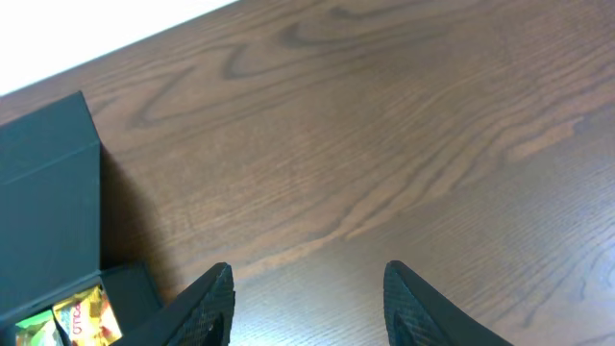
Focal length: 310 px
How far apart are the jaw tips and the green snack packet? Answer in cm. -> 40.4
